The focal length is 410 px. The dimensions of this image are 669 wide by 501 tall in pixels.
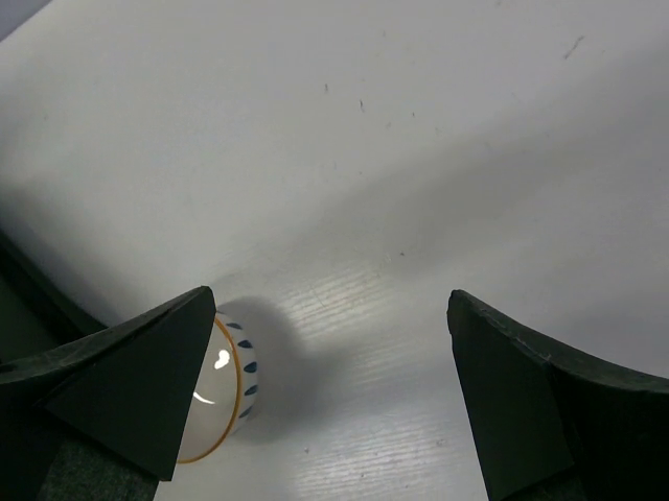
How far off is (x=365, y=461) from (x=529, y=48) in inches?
12.28

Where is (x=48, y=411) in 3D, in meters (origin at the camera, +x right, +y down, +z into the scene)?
(-0.049, 0.027, 0.068)

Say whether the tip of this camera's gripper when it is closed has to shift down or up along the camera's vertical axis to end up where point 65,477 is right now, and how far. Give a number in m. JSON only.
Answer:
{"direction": "down", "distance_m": 0.024}

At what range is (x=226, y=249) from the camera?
35.3cm

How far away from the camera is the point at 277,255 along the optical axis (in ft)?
1.095

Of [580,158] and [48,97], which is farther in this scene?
[48,97]

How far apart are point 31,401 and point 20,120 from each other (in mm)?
561

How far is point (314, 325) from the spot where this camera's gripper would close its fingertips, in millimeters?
171

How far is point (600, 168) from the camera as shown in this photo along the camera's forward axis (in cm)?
25.8

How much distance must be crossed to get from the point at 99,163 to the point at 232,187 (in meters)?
0.173

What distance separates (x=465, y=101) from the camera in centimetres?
29.5

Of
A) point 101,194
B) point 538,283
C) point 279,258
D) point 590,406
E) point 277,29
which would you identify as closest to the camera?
point 590,406

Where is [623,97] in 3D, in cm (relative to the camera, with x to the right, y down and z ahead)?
(17.9, -9.6, 25.9)

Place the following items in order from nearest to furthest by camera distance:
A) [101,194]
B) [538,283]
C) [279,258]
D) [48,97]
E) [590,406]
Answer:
[590,406] → [538,283] → [279,258] → [101,194] → [48,97]

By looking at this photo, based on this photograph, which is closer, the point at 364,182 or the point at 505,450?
the point at 505,450

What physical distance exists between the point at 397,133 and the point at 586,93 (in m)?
0.127

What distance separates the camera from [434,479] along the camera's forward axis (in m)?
0.270

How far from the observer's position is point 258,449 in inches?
12.52

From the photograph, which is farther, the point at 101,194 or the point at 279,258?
the point at 101,194

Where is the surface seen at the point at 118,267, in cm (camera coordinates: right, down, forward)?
(-21.7, 1.9, 39.5)

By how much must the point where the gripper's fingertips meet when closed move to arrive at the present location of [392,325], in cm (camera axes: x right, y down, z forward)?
(4.1, 3.6, 14.4)

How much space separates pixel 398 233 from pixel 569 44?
17.2 cm

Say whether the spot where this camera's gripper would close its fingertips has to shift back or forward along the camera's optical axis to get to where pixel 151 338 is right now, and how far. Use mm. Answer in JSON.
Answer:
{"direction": "back", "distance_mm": 46}

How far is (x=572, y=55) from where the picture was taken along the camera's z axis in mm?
273

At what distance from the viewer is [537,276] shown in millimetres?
263

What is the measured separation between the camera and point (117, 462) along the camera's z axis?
0.290ft

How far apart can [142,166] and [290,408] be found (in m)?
0.271
